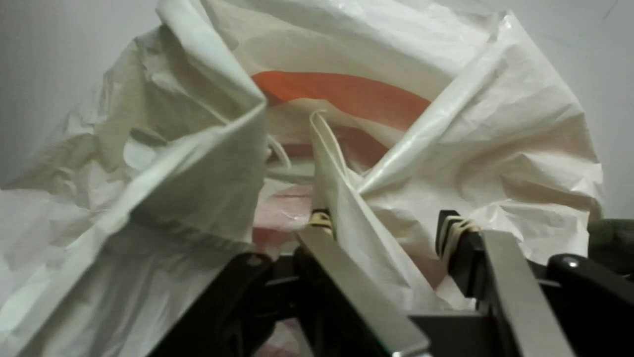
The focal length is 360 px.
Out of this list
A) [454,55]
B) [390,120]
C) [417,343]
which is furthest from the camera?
[390,120]

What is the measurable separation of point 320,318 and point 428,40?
13.7cm

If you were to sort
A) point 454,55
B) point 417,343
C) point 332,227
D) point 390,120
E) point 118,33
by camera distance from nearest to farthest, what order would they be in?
point 417,343, point 332,227, point 454,55, point 390,120, point 118,33

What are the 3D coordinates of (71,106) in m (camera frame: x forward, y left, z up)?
(0.262, 0.178, 0.054)

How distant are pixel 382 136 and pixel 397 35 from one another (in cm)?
5.5

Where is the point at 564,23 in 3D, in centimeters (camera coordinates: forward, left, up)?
(19.7, -13.3, 8.5)

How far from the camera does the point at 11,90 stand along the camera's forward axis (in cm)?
26.5

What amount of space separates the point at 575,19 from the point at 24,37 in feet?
1.133

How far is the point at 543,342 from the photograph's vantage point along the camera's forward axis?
74mm

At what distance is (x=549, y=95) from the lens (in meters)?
0.172

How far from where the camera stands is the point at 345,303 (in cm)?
8.9

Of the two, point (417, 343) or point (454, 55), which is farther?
point (454, 55)

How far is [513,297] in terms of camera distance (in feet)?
0.304

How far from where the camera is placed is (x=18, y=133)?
276 millimetres

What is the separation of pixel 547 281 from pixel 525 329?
1.78 inches

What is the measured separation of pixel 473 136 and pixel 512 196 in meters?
0.042

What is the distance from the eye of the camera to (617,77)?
0.200 meters

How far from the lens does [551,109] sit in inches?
6.78

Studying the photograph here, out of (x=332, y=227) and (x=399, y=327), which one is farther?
(x=332, y=227)

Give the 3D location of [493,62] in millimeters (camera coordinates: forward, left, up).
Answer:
(169, -81, 55)

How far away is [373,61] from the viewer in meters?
0.178

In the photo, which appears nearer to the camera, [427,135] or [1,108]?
[427,135]
